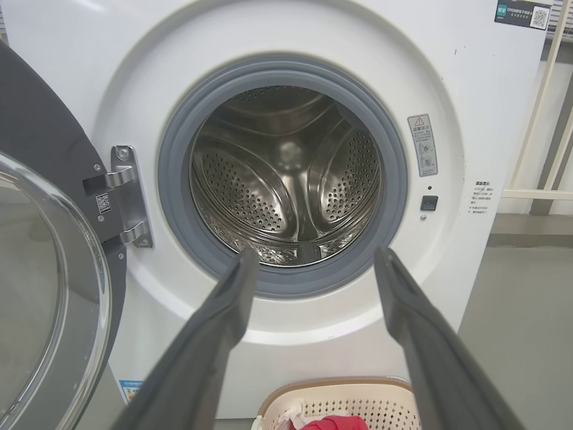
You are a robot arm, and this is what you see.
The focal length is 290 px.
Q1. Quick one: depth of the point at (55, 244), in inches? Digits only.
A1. 11.0

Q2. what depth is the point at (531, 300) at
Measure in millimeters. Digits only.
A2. 924

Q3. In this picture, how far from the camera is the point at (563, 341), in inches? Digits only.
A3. 29.1

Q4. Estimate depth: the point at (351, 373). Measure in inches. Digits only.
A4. 19.9

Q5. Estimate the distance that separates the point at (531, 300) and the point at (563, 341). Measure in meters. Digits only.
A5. 0.206

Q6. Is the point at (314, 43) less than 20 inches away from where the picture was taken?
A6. Yep.

